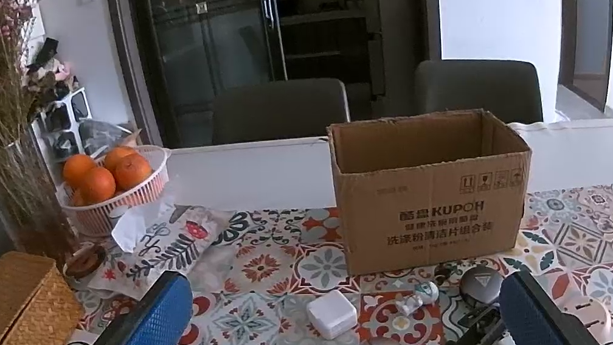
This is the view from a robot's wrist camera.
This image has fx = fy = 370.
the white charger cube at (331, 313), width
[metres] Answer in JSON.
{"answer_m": 0.049}
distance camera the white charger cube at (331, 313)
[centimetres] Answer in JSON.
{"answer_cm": 38.5}
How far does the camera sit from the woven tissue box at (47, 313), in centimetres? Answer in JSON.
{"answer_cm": 34.5}
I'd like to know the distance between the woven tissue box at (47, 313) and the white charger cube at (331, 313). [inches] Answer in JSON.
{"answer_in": 14.9}
